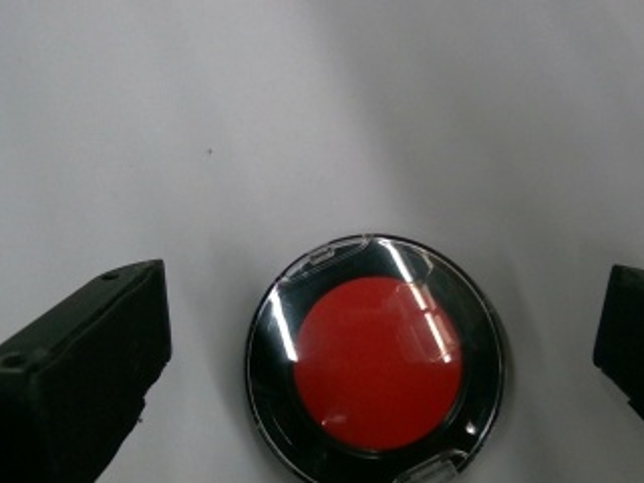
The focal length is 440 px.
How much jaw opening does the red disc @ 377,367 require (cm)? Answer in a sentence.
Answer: The real-world width of the red disc @ 377,367 is close to 4.0cm.
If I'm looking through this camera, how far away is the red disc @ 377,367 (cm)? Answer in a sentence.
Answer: The distance from the camera to the red disc @ 377,367 is 10.6cm.
